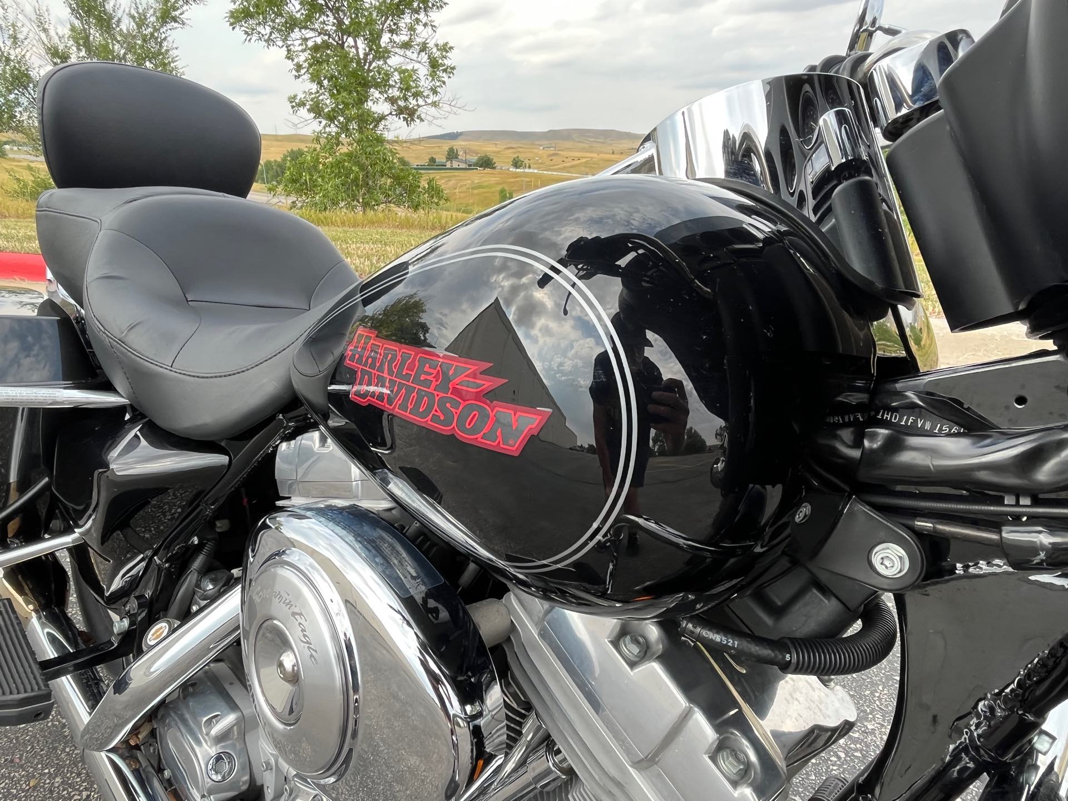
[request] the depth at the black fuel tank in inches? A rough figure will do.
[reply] 31 in
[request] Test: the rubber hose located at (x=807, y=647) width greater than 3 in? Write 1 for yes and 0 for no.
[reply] 0
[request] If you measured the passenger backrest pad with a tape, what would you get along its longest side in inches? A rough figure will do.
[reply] 13 in
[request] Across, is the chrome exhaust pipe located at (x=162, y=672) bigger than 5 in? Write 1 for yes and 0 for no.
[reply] 0
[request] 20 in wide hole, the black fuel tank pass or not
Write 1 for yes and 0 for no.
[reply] 1
